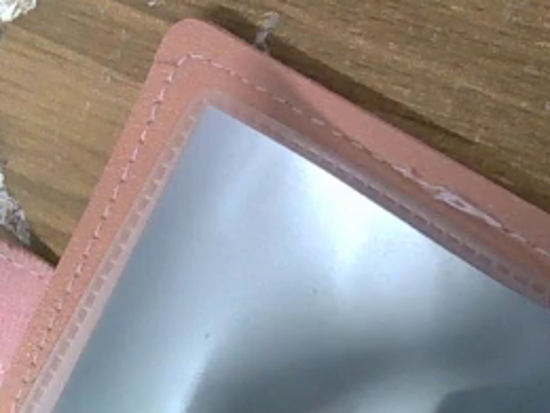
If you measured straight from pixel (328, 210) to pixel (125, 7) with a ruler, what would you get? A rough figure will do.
5 cm

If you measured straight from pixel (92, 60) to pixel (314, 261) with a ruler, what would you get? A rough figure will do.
5 cm

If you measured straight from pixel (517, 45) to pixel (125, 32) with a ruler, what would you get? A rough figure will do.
5 cm

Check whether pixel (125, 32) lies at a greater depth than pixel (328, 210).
yes

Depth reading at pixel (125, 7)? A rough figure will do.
12 cm

